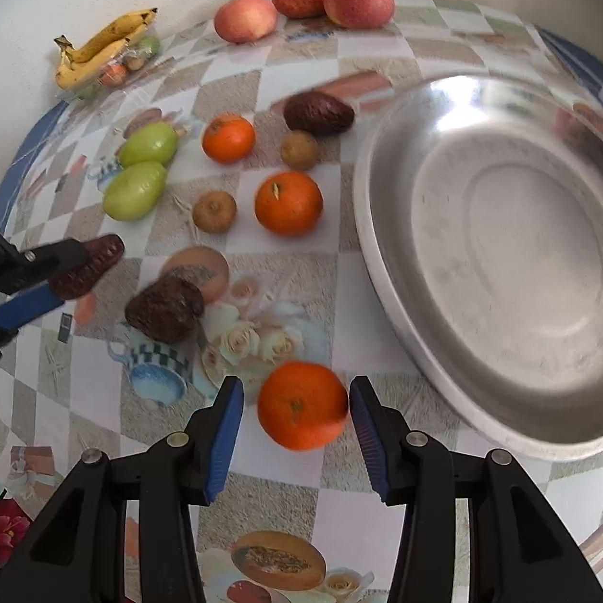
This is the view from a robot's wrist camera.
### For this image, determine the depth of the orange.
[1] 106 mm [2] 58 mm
[1] 106 mm

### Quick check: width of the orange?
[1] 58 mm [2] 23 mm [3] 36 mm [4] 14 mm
[3] 36 mm

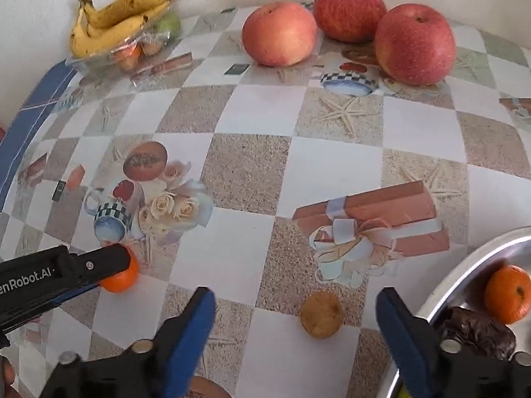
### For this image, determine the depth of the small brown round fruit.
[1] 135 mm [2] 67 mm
[1] 135 mm

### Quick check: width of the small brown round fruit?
24 mm.

